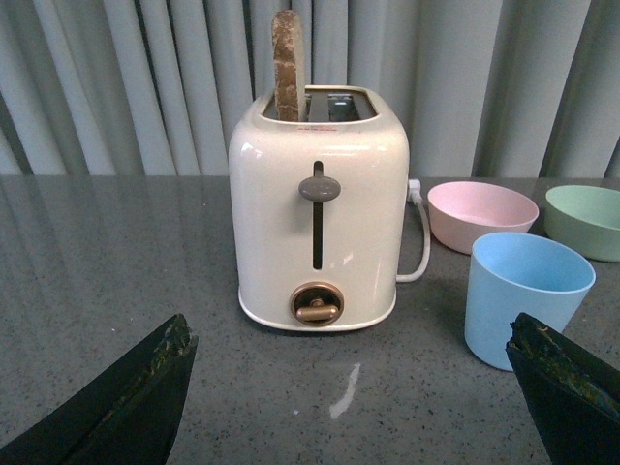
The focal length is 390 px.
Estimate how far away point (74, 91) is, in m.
0.564
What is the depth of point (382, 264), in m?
0.279
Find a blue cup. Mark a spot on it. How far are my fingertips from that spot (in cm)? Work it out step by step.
Where the fingertips would meet: pixel (348, 308), depth ≈ 10.2 cm
Blue cup: pixel (523, 295), depth ≈ 23.8 cm
Ahead = object depth - fingertip depth = 23.8 - 10.2 = 13.6 cm
Right of the fingertips ≈ 12.2 cm
Down from the fingertips ≈ 1.7 cm
Straight-line distance = sqrt(ahead^2 + right^2 + down^2) = sqrt(13.6^2 + 12.2^2 + 1.7^2) = 18.3 cm
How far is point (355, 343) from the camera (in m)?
0.305
